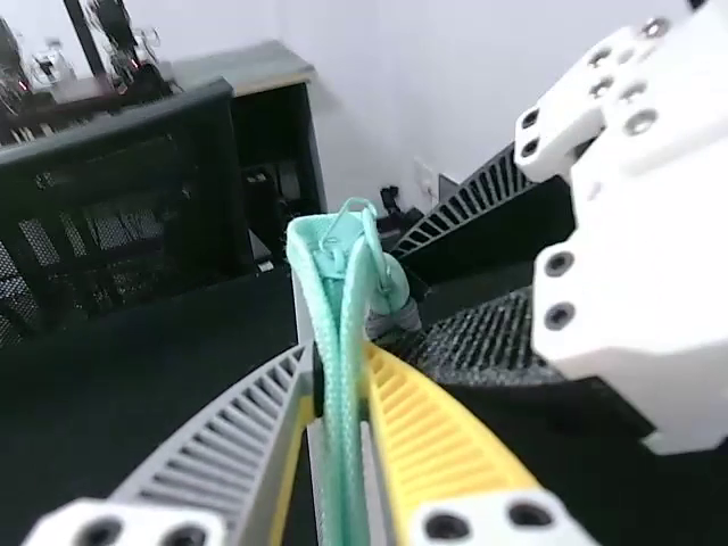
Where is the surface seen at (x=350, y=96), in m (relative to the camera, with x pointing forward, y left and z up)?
(1.767, 0.002, 0.583)

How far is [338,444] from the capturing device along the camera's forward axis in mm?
117

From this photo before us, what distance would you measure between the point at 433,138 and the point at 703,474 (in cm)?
133.6

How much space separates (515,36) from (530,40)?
0.147ft

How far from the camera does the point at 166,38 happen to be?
168.9 centimetres

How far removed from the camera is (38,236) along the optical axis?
2.106 ft

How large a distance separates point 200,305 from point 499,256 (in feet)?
1.517

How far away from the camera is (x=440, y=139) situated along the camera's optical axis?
152.2 cm

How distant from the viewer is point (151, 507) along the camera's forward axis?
78 mm

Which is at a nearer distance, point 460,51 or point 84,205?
point 84,205

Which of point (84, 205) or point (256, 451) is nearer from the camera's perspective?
point (256, 451)

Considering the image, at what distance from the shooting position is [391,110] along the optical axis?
1752 millimetres

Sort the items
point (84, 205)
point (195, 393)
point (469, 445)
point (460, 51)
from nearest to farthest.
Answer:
1. point (469, 445)
2. point (195, 393)
3. point (84, 205)
4. point (460, 51)

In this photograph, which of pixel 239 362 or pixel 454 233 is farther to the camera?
pixel 239 362

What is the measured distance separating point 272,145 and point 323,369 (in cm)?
175.6

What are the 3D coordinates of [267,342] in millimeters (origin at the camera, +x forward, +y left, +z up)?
(497, 80, -73)

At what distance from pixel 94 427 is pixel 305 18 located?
1555mm

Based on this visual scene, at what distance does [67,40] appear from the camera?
1473mm

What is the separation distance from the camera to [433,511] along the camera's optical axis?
0.075m

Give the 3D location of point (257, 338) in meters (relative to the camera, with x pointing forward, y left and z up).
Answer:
(0.505, 0.092, -0.070)

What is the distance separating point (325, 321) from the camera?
12.9 cm

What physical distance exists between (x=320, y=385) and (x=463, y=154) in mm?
1393

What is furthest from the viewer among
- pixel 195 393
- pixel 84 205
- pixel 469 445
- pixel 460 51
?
pixel 460 51
